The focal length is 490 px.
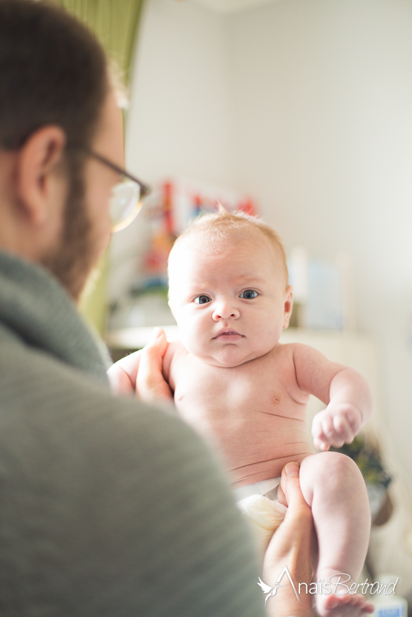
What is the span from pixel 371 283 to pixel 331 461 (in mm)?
1445

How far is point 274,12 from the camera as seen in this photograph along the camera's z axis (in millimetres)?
1405

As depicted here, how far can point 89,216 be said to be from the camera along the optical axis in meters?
0.42

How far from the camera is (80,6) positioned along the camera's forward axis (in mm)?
1262

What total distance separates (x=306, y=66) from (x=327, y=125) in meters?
0.31

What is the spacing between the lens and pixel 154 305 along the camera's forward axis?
142 cm

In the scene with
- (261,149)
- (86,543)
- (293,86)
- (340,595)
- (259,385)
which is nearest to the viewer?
(86,543)

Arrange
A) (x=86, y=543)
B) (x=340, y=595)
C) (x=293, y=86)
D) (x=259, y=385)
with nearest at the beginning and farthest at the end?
(x=86, y=543), (x=340, y=595), (x=259, y=385), (x=293, y=86)

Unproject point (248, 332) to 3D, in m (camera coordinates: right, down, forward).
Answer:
(0.04, 0.02, 0.52)

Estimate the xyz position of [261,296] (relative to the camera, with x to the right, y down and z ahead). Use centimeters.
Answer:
(6, -1, 53)

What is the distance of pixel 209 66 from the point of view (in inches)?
68.0

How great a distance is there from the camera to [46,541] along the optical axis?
253 mm

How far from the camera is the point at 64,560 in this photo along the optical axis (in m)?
0.25

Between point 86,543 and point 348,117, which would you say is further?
point 348,117

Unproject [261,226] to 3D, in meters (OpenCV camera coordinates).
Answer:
(0.06, -0.09, 0.56)

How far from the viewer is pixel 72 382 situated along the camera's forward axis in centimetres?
29

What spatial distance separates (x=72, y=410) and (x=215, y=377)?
0.90 ft

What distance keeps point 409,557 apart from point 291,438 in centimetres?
27

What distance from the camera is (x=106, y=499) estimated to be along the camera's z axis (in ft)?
0.84

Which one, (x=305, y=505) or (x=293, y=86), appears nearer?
(x=305, y=505)

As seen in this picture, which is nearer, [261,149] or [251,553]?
[251,553]

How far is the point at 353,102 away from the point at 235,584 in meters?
1.46

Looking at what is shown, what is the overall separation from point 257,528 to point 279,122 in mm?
1316
